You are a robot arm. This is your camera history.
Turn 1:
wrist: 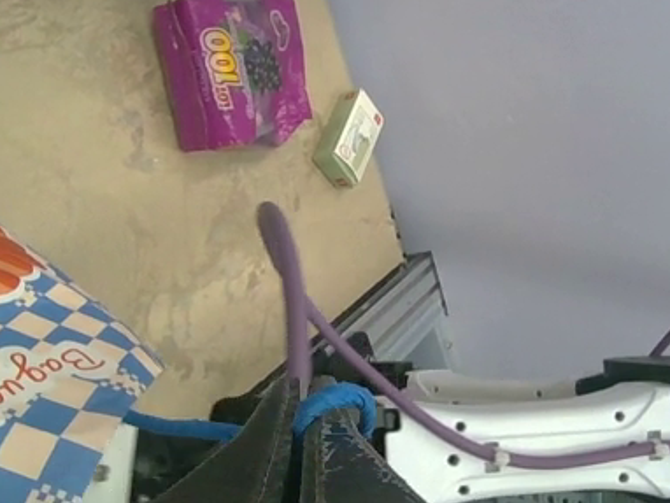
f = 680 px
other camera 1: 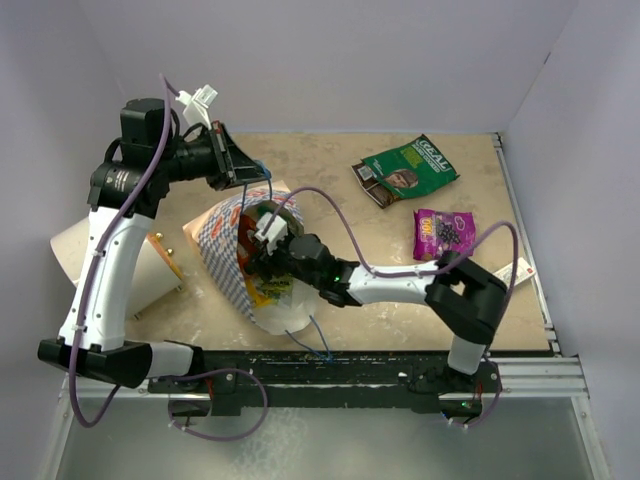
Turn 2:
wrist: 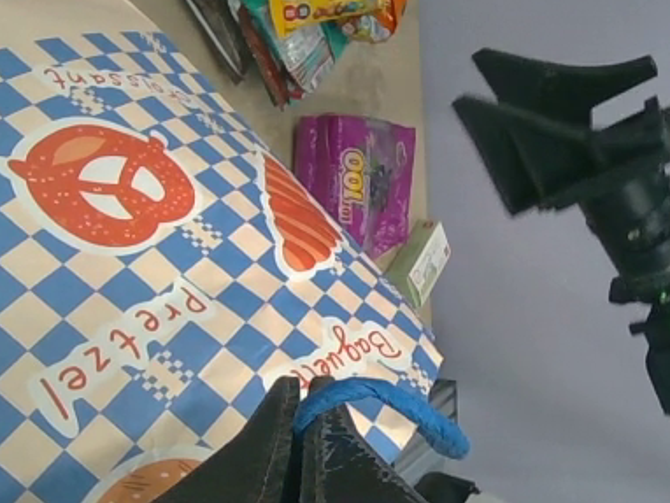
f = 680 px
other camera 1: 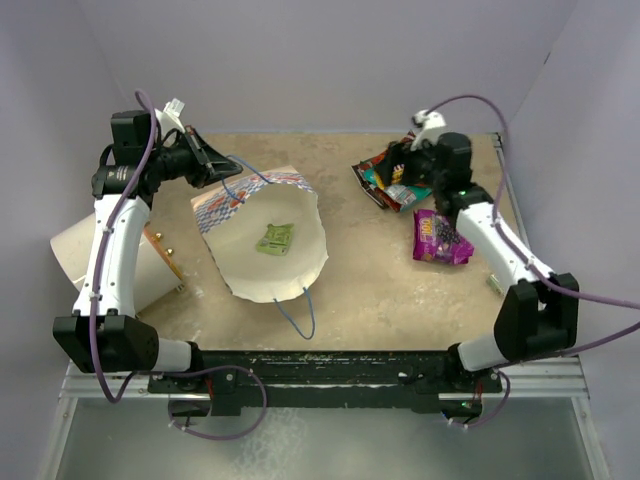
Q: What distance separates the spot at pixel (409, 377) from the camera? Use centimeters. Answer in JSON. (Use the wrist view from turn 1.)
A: {"answer_cm": 61.8}
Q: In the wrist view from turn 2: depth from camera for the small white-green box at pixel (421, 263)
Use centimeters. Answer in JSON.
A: {"answer_cm": 83.7}
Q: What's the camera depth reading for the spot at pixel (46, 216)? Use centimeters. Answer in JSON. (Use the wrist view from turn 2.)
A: {"answer_cm": 19.8}
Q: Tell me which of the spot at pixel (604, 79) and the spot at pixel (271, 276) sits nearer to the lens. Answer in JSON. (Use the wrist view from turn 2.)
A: {"answer": "spot at pixel (271, 276)"}
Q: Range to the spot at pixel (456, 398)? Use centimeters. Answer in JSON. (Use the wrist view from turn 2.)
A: {"answer_cm": 100.2}
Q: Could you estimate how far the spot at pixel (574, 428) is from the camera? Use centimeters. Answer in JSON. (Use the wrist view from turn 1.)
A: {"answer_cm": 37.7}
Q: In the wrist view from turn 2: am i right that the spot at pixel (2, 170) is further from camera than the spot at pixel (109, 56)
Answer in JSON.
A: {"answer": false}
